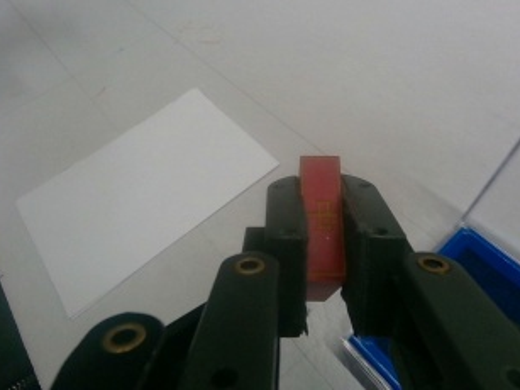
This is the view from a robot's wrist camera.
Length of the white paper sheet (longest side), in cm? 14.8cm.
Which one is closer up, the small red translucent plastic block or the white paper sheet? The small red translucent plastic block.
